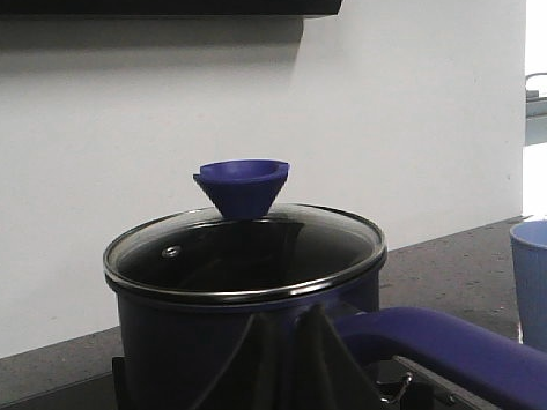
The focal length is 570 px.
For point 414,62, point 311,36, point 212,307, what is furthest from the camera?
point 414,62

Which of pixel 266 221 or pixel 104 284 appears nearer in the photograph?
pixel 266 221

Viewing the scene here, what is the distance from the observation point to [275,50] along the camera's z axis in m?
0.61

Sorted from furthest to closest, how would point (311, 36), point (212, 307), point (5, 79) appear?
point (311, 36) > point (5, 79) > point (212, 307)

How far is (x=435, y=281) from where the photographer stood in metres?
0.66

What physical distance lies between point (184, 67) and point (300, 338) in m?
0.50

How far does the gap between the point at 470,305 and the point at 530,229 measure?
0.425 ft

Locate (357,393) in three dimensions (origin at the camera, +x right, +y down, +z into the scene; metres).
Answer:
(0.012, 0.027, 0.082)

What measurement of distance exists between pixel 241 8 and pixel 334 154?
22.5 centimetres

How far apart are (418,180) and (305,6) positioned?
0.31m

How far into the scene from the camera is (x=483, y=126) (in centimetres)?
80.0

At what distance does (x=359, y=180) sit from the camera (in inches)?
27.86

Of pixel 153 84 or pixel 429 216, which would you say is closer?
pixel 153 84

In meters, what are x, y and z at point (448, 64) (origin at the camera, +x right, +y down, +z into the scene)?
(0.230, -0.186, 0.743)

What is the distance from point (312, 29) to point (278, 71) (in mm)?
64

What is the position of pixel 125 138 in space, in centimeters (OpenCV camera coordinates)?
(-14.2, -6.5, 55.1)

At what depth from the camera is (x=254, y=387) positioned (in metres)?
0.08

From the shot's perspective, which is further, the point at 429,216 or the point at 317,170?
the point at 429,216

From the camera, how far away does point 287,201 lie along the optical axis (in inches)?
26.04

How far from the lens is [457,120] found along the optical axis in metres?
0.77

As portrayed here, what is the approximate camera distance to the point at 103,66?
0.53 m

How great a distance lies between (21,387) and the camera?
19.52 inches

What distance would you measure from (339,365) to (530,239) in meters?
0.46
